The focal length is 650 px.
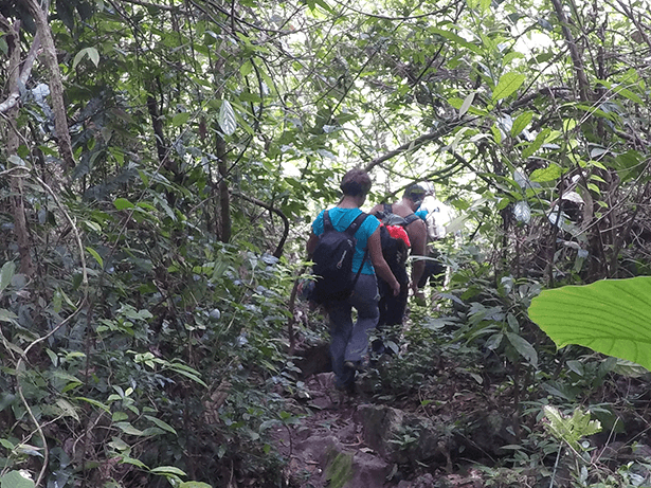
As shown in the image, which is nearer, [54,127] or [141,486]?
[54,127]

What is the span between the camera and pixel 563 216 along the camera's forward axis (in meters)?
2.99

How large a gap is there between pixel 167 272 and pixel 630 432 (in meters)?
2.32

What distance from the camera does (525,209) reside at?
254 centimetres

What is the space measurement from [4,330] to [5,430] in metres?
0.33

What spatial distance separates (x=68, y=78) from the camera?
347cm

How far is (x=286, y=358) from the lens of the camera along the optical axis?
13.7 ft

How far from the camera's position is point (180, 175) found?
11.4ft

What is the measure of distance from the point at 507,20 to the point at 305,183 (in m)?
1.68

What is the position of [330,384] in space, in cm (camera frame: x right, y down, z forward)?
(4, 114, 526)

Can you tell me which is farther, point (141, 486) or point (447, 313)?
point (447, 313)

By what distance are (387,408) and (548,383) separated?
1274mm

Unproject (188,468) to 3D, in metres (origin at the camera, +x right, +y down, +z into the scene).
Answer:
(-0.66, 1.09, 3.13)

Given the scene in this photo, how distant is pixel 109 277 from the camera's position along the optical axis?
2587mm

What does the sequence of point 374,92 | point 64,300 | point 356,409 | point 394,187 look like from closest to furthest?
point 64,300
point 356,409
point 374,92
point 394,187

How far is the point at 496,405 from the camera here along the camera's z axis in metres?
3.45

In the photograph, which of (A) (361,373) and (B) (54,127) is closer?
(B) (54,127)

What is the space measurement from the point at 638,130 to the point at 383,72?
2.07 m

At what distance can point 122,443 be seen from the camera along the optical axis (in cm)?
205

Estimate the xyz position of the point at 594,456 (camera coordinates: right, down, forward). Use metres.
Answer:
(1.03, 0.81, 2.46)

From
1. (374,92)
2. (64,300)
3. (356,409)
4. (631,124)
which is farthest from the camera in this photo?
(374,92)

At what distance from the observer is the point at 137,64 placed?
3271mm

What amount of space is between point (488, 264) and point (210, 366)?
1.51 metres
